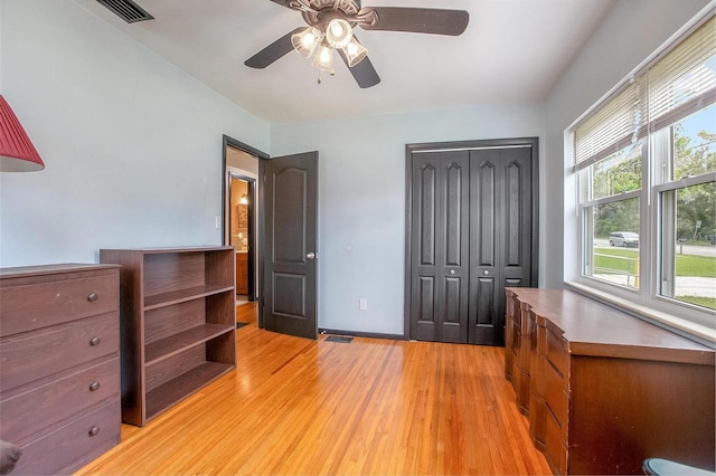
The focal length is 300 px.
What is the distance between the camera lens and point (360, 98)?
3061 mm

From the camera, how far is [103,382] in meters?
1.59

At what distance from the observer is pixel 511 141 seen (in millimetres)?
3107

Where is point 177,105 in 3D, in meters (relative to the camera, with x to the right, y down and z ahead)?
(-1.49, -1.10, 2.46)

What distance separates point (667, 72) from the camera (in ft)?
4.82

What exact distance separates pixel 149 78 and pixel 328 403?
2.72 meters

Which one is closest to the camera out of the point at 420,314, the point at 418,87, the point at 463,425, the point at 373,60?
the point at 463,425

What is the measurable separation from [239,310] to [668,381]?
4727mm

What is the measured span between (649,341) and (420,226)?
226 centimetres

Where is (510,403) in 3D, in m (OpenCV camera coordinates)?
(1.07, 1.16, 2.08)

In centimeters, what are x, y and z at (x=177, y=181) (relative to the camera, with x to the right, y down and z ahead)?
(-150, -47, 247)

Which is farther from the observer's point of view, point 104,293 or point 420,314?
point 420,314

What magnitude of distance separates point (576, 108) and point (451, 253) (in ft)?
5.41

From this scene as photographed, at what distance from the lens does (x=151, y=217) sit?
88.1 inches

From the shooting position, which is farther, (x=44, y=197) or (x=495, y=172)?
(x=495, y=172)

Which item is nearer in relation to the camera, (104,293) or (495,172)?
(104,293)

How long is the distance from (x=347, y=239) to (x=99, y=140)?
2352mm

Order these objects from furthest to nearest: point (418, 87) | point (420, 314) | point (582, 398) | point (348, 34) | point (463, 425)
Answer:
point (420, 314) > point (418, 87) > point (463, 425) > point (348, 34) > point (582, 398)

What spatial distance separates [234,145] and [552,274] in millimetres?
3437

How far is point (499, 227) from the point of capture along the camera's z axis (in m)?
3.14

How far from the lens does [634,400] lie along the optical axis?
1.18 metres

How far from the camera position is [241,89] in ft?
9.41

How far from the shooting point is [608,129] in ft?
6.60
